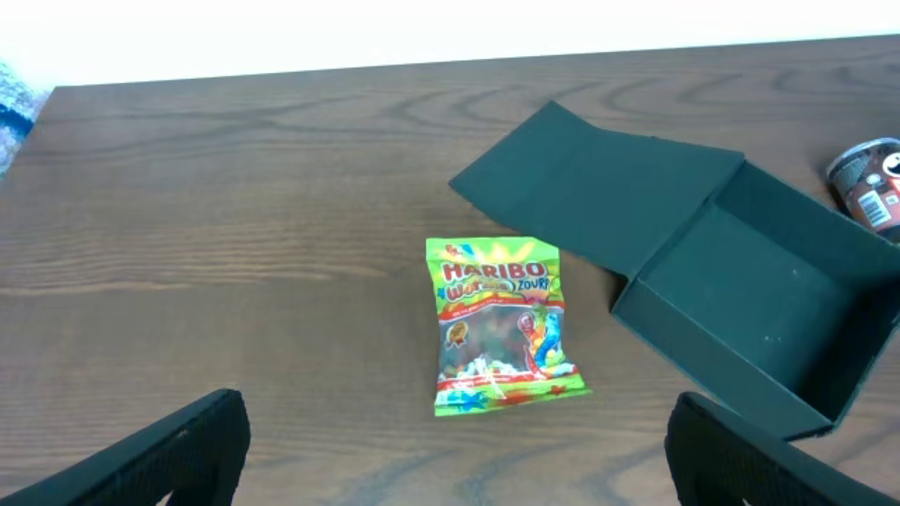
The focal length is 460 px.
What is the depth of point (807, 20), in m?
0.634
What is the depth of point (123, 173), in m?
0.588
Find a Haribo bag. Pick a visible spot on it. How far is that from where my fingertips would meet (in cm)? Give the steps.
Where the fingertips would meet: at (448, 414), depth ≈ 9.5 cm
Haribo bag: at (504, 367), depth ≈ 41.4 cm
Forward = object depth − fingertip depth = 41.4 − 9.5 = 31.9 cm
Right of the fingertips ≈ 4.7 cm
Down from the fingertips ≈ 7.0 cm
Straight-line distance = √(forward² + right² + down²) = √(31.9² + 4.7² + 7.0²) = 33.0 cm
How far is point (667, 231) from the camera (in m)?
0.418
